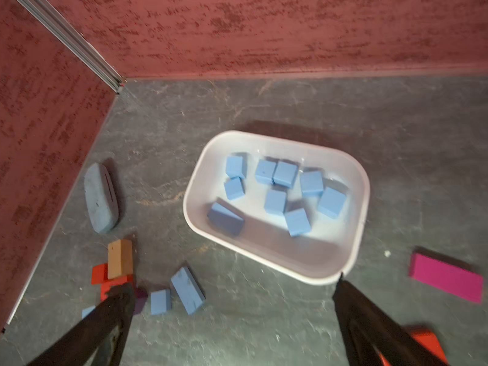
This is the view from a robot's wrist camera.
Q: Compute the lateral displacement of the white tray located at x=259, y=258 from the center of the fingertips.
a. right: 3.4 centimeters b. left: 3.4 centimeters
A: a. right: 3.4 centimeters
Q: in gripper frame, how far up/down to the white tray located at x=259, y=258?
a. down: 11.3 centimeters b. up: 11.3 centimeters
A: a. down: 11.3 centimeters
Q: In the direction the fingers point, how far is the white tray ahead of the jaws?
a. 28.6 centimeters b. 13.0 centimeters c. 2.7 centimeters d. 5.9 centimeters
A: b. 13.0 centimeters
